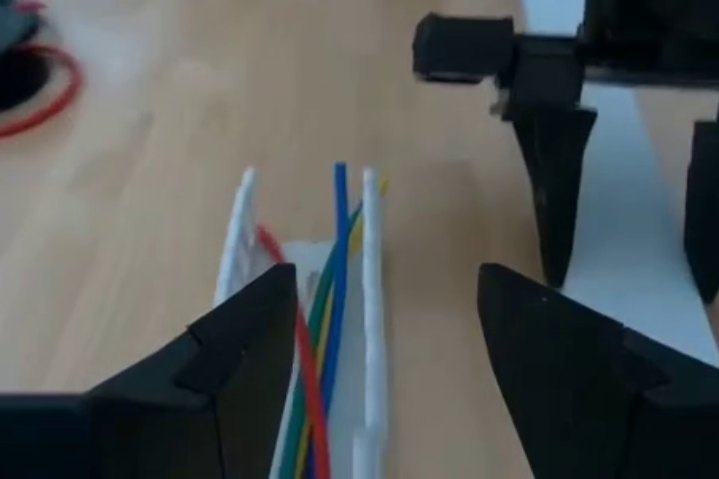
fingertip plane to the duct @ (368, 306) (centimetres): 7.6
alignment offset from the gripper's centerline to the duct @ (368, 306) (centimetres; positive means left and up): +0.3, -5.2
